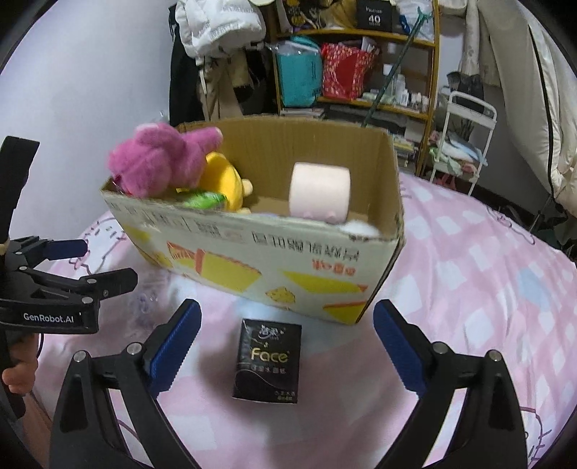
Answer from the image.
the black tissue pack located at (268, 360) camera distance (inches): 5.6
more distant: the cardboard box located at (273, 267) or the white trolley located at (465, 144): white trolley
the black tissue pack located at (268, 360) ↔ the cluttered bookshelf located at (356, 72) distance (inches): 37.8
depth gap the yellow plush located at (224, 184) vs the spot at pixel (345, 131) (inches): 1.4
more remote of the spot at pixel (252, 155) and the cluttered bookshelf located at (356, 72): cluttered bookshelf located at (356, 72)
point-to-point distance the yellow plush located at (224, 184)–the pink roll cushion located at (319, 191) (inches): 4.2
